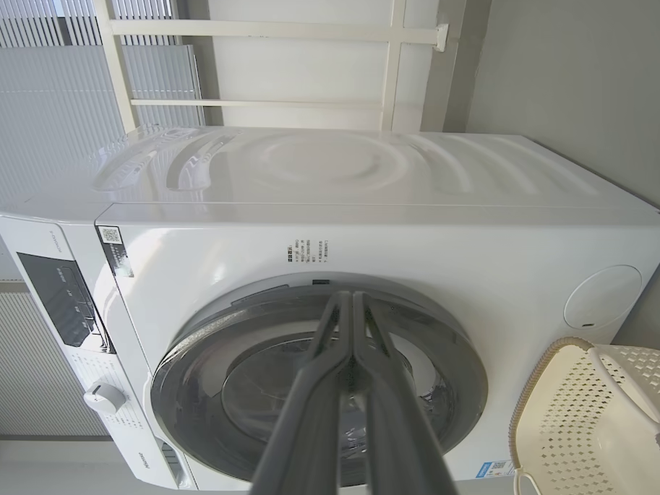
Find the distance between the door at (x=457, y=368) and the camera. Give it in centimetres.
43.1

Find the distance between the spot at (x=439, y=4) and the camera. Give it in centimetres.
97.5

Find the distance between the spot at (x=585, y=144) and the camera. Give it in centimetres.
55.4

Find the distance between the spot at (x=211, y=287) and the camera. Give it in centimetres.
41.8

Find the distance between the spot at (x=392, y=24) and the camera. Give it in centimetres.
95.5

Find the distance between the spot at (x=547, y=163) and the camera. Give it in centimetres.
53.8

